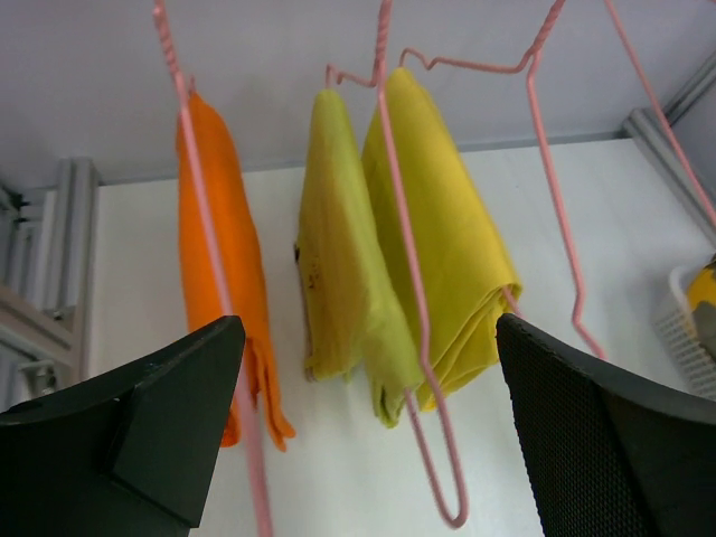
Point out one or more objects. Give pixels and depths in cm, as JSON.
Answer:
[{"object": "orange garment", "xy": [227, 246], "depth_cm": 30.8}]

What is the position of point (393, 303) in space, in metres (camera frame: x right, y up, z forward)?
(0.019, -0.023, 0.287)

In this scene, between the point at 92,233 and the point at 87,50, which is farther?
the point at 92,233

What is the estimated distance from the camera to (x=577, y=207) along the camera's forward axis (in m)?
0.769

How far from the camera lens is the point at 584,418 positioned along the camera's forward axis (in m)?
0.087

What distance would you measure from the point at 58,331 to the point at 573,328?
67.5cm

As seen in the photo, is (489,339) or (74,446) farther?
(489,339)

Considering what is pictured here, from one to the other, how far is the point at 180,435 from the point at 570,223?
768 millimetres

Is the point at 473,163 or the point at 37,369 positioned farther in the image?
the point at 473,163

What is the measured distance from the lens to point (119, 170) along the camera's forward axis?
676mm

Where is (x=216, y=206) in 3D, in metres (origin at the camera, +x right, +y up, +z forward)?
(-0.110, 0.047, 0.326)

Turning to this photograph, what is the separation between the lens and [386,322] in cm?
27.8

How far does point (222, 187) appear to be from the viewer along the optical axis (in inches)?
13.37

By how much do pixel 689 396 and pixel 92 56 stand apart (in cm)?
64.7

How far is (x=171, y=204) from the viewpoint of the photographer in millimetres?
669

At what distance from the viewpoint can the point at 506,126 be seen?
0.819 meters

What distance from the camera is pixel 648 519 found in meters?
0.070

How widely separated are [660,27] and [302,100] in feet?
1.919
